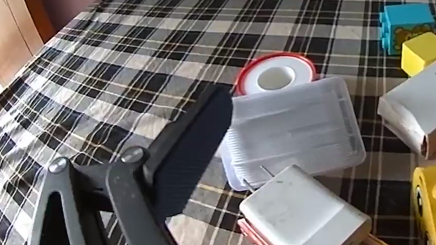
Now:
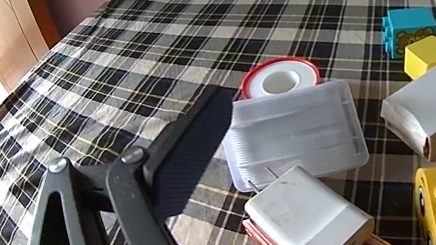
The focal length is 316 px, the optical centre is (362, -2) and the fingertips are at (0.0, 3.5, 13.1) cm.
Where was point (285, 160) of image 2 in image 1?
[280, 158]
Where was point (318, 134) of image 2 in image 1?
[313, 132]
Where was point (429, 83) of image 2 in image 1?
[427, 80]
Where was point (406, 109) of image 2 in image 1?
[403, 107]
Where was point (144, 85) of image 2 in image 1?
[138, 80]
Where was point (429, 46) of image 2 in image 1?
[426, 42]
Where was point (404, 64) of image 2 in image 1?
[401, 60]
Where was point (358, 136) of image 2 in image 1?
[354, 134]
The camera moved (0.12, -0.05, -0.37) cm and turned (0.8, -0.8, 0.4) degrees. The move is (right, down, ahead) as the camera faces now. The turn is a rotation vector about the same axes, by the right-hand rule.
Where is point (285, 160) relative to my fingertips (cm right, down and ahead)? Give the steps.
In image 1: (280, 158)
Lens distortion: too large to triangulate
Depth ~ 15.6 cm
Right of the camera ~ -4.3 cm
Down from the camera ~ 9.0 cm
From the fingertips = (right, down, depth) - fingertips = (-4.3, 9.0, 15.6) - (0.0, 3.5, 13.1) = (-4.3, 5.5, 2.5) cm
Would the fingertips close on that exact spot? no
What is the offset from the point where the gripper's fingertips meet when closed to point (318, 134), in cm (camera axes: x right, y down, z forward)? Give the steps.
In image 1: (313, 132)
Lens distortion: too large to triangulate
Depth ~ 16.4 cm
Right of the camera ~ -2.5 cm
Down from the camera ~ 7.6 cm
From the fingertips = (right, down, depth) - fingertips = (-2.5, 7.6, 16.4) - (0.0, 3.5, 13.1) = (-2.5, 4.1, 3.3) cm
Would the fingertips close on that exact spot? no
